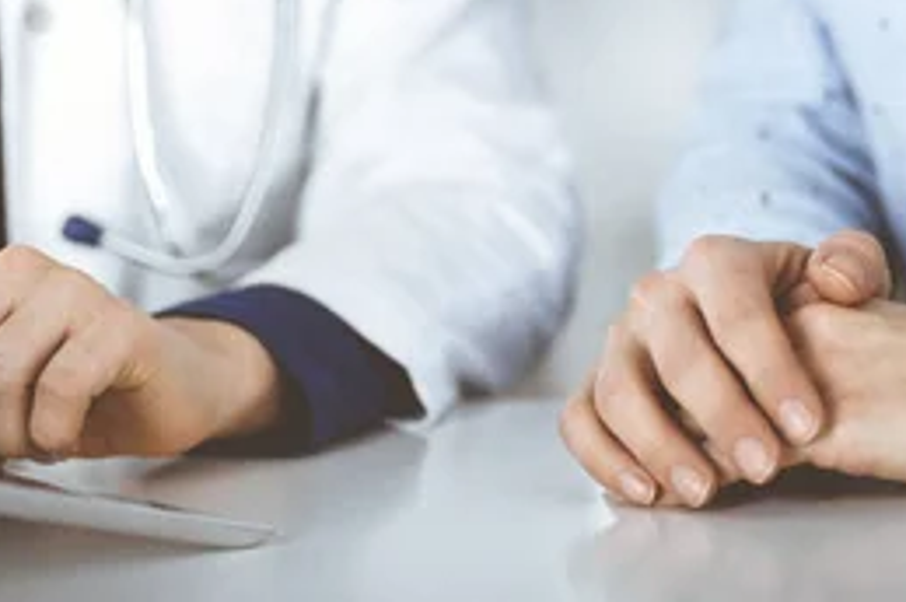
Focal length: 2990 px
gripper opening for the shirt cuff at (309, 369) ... 6.1 cm
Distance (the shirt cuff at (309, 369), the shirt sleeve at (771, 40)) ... 25.6 cm
